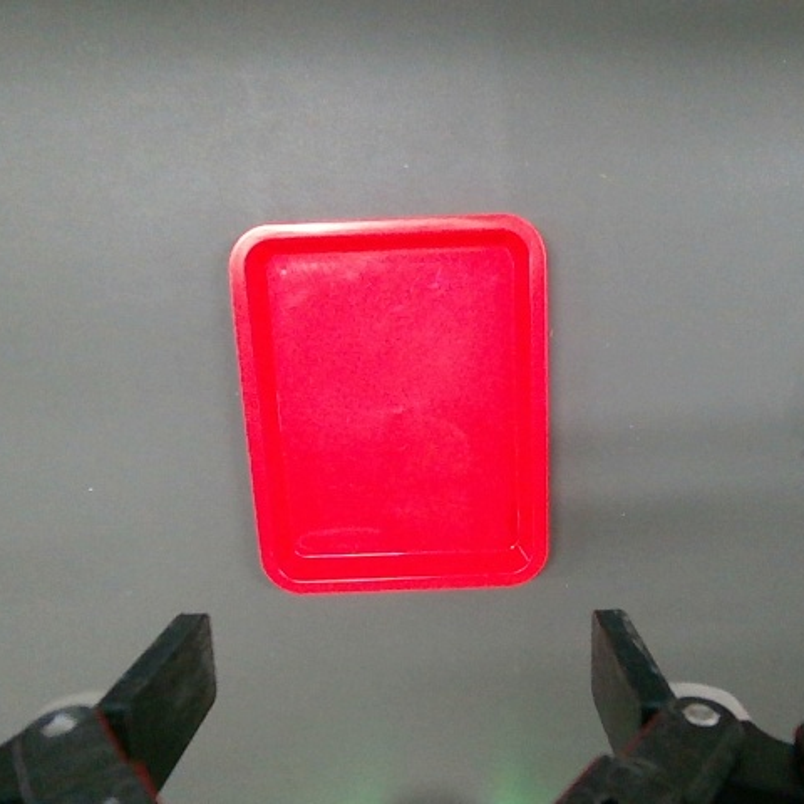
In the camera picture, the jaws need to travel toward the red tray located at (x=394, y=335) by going up.
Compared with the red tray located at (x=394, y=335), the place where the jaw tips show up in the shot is lower.
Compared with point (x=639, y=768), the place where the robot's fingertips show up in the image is higher.
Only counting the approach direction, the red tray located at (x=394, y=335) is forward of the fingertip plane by 42.5 cm.
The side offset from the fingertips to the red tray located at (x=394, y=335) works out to 3.6 cm left.
